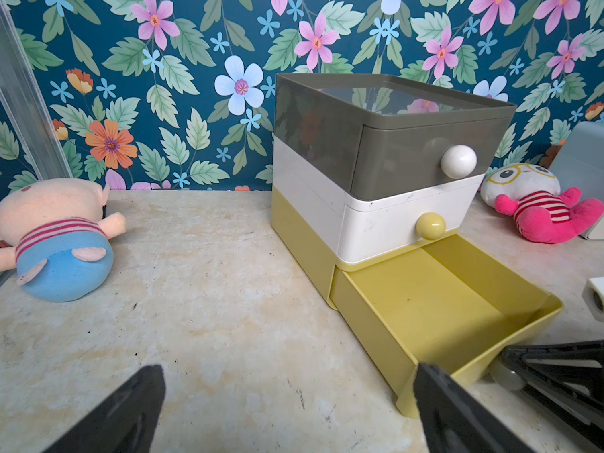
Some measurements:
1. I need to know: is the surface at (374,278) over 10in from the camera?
yes
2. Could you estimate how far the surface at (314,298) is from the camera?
approx. 13.6in
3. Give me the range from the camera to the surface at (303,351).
approx. 11.3in
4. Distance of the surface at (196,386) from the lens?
approx. 9.8in
